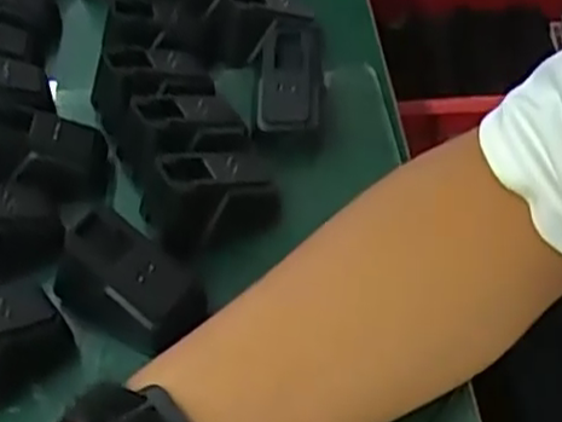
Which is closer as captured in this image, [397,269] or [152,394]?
[152,394]

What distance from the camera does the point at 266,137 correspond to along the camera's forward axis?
450 millimetres

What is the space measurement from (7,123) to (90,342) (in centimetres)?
12.3

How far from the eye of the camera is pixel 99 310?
374mm

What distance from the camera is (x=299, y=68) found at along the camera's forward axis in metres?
0.46

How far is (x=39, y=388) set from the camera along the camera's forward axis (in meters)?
0.37

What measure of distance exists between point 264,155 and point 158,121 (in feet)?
0.20

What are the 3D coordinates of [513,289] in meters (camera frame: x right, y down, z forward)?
(0.103, 0.035, 0.356)

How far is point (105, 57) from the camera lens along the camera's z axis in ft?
1.46

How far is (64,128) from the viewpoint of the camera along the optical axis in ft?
1.43

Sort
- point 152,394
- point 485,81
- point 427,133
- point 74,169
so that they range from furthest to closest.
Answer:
point 485,81
point 427,133
point 74,169
point 152,394

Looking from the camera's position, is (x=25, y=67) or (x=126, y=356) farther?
(x=25, y=67)

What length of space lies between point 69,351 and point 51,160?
10.5 centimetres

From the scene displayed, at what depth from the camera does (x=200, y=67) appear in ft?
1.56

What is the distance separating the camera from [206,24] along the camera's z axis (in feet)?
1.75

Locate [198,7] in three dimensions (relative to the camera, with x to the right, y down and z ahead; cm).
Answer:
(-5.4, -13.4, 53.3)

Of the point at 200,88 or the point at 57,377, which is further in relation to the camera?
the point at 200,88

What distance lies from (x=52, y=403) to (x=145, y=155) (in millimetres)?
128

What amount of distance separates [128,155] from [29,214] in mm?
65

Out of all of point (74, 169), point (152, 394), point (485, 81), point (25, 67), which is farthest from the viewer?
point (485, 81)

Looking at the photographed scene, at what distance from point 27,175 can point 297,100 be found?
15.1 cm

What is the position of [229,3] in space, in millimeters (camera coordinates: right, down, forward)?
(-32, -130, 504)

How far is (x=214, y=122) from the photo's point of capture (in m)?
0.44
